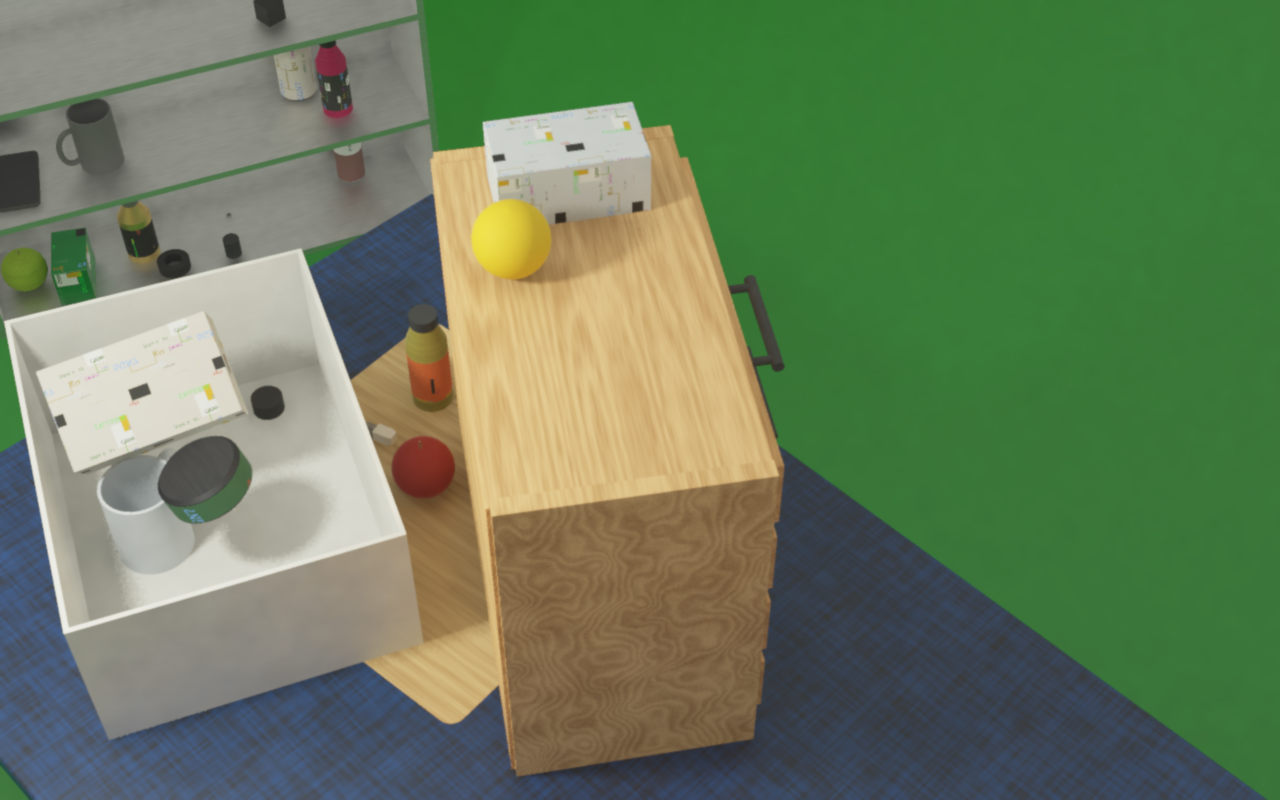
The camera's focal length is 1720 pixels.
the point at x=728, y=260 vs the cap at x=267, y=402 farther: The point at x=728, y=260
the point at x=332, y=399 camera depth: 1.86 m
closest to lens, the box at x=571, y=162 or the point at x=446, y=142: The box at x=571, y=162
